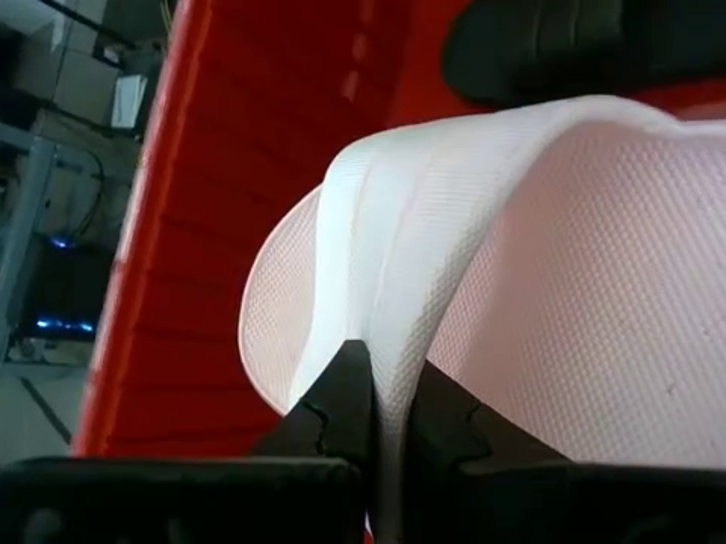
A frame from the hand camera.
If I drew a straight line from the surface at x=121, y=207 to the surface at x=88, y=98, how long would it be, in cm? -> It's about 82.7 centimetres.
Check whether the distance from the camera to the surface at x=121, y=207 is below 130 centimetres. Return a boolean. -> False
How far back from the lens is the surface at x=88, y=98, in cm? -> The surface at x=88, y=98 sits about 293.6 centimetres away.
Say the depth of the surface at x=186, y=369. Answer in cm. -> Roughly 30.3 centimetres from the viewpoint.
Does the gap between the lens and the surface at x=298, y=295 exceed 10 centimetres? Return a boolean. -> True
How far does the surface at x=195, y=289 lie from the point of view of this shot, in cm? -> Depth: 29.8 centimetres.
